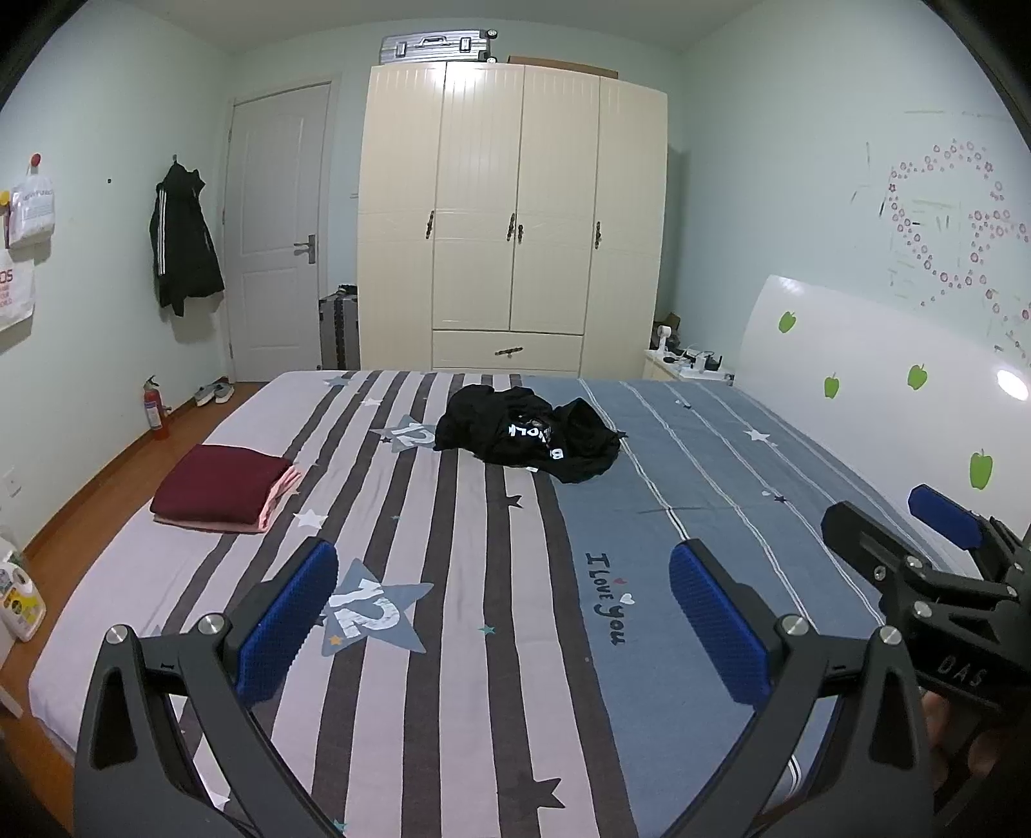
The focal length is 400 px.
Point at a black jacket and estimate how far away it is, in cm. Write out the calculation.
Location: (510, 426)
Edge pixels: (446, 408), (618, 452)
Size in pixels = sqrt((618 - 446)^2 + (452 - 408)^2) = 178 px
Actual size ≈ 43.2 cm
Distance from the camera = focal length * actual size / size in pixels = 400 * 43.2 / 178 = 97.1 cm
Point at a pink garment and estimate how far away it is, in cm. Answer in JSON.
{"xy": [284, 487], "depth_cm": 72.1}
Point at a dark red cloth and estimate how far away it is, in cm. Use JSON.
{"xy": [223, 484], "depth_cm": 63.5}
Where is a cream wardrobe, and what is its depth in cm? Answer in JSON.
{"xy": [513, 187], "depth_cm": 166.3}
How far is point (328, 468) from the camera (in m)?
0.818
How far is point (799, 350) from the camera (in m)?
1.210
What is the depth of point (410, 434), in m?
0.992
